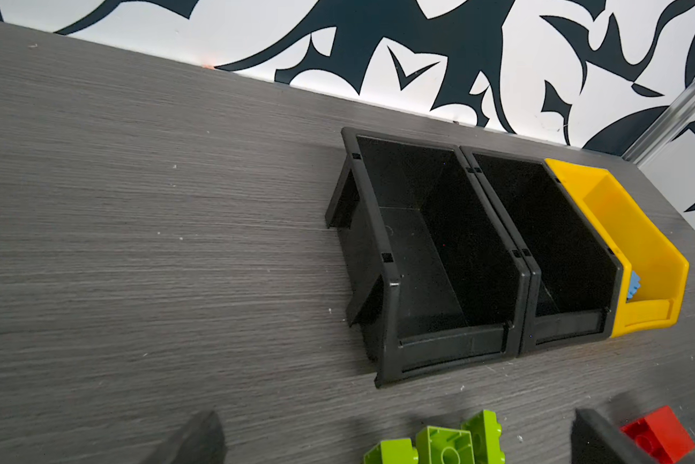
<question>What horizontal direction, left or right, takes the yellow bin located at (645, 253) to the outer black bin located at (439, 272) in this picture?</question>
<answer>Left.</answer>
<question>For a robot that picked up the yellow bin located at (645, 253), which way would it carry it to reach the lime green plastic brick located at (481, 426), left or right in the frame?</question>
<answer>Left.</answer>
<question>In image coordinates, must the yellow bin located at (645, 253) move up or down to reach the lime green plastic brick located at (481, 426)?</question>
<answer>Down.</answer>
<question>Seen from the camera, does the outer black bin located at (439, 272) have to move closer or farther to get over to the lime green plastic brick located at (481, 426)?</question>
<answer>Closer.</answer>
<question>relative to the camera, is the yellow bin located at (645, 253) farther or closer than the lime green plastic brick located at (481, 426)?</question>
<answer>Farther.</answer>
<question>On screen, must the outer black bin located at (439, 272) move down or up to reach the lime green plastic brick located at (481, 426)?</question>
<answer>Down.</answer>
